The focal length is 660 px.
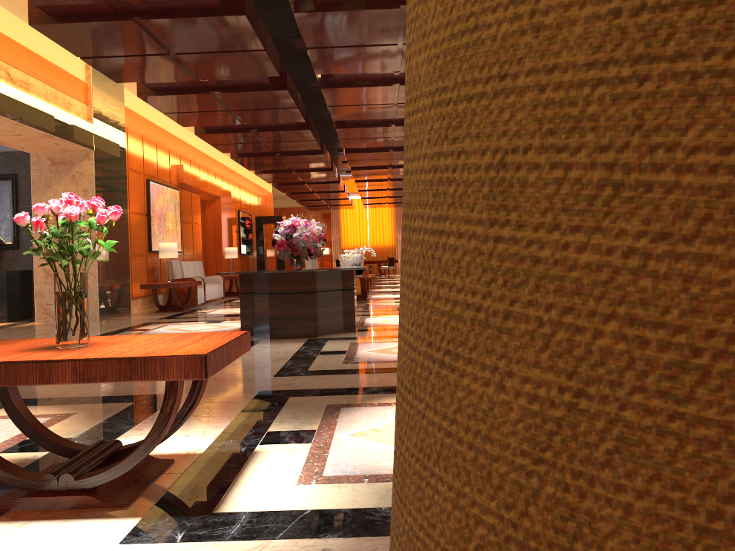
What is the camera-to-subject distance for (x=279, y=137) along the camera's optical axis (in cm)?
1280

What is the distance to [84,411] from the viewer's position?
388 cm

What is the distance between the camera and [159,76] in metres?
8.35

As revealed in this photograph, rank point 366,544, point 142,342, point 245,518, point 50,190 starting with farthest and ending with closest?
point 50,190 > point 142,342 > point 245,518 > point 366,544

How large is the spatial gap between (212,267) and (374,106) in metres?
9.46

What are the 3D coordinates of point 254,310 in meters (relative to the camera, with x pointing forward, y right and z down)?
(7.53, -1.30, 0.40)

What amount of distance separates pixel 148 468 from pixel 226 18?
16.6 ft

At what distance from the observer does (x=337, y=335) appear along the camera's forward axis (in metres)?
7.29

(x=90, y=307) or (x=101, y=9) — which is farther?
(x=90, y=307)

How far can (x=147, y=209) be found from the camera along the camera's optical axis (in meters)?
13.0

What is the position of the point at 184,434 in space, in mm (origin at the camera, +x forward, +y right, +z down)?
(3281, -904, 782)

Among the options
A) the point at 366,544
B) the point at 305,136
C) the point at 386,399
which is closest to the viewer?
the point at 366,544

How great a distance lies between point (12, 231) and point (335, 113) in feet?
20.0

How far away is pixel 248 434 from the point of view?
322 centimetres

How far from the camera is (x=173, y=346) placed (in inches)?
95.7

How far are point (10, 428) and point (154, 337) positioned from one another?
137 cm

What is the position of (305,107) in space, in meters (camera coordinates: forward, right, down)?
(14.06, -1.33, -3.64)

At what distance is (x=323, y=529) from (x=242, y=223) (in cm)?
2007

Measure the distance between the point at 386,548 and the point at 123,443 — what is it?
5.71 feet

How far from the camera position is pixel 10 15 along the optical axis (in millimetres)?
8344

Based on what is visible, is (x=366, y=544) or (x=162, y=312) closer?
(x=366, y=544)

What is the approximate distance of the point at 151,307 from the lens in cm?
1325

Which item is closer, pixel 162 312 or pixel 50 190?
pixel 50 190
